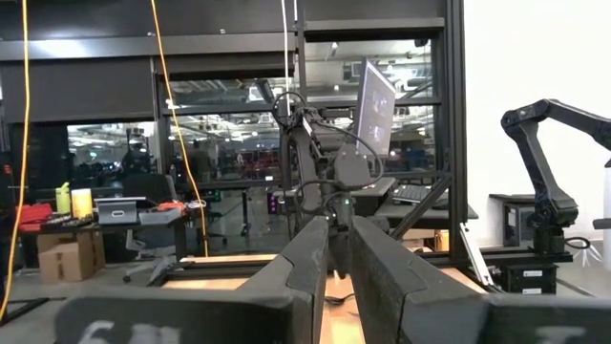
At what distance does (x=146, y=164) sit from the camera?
3.380m

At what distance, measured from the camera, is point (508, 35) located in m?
2.645

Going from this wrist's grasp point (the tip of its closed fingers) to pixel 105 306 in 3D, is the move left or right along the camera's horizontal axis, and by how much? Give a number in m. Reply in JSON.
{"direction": "left", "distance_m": 0.034}

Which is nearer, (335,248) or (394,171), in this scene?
(335,248)

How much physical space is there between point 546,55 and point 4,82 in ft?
15.739

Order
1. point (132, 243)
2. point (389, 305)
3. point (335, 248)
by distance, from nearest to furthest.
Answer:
point (389, 305), point (335, 248), point (132, 243)

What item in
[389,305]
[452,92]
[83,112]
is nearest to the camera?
[389,305]

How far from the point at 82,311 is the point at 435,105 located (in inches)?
156.36

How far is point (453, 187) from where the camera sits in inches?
30.01

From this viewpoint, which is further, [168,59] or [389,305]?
[168,59]

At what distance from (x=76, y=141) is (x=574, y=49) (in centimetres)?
479.1

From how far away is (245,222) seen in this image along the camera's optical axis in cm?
357.4

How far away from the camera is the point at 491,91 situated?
273.8 cm

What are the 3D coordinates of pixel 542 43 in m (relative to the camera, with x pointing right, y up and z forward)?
(1.977, 1.110, 2.576)

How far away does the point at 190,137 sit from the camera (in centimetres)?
357.0

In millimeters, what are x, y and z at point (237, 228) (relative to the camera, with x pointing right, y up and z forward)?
(-830, -628, 3616)

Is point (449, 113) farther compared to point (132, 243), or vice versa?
point (132, 243)

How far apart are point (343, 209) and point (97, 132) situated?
143.06 inches

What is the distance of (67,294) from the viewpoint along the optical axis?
8.250 feet

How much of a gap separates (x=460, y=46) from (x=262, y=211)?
123.23 inches

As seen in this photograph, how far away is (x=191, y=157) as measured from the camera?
3565 mm

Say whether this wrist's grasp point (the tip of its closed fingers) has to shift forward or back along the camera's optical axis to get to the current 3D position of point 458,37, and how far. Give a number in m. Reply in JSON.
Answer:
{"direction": "forward", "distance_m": 0.621}

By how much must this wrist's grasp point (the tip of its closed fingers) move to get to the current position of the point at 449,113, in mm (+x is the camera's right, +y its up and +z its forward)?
(334, 170, 642)

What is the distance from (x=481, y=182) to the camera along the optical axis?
2930 millimetres

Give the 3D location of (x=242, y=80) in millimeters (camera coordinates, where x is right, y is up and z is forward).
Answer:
(-730, 1040, 3400)

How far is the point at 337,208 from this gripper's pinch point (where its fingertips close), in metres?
0.458

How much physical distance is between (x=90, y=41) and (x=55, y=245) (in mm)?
1956
